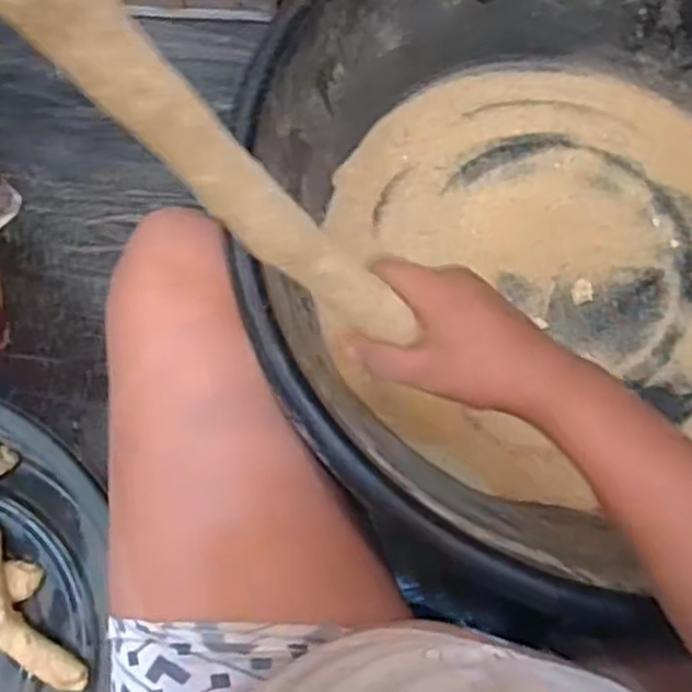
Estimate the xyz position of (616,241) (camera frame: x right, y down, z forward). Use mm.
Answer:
(229, -94, 675)

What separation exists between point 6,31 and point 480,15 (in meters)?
0.674

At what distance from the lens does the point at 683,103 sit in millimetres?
736

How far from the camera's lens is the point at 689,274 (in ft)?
2.268

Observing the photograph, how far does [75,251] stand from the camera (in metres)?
0.984

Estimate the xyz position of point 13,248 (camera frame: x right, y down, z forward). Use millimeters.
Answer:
(-424, -127, 920)

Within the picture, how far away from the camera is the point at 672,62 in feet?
2.364

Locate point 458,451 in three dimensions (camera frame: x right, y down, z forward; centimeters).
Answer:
(8.8, 8.3, 63.8)

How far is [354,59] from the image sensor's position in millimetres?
634

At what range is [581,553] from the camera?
53.1 centimetres

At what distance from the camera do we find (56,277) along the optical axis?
96.6 centimetres

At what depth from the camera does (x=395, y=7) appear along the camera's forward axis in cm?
63.2

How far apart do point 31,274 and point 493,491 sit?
0.647 meters

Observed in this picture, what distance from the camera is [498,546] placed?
0.472 meters

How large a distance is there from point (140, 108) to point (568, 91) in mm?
580

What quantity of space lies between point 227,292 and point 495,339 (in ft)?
0.602
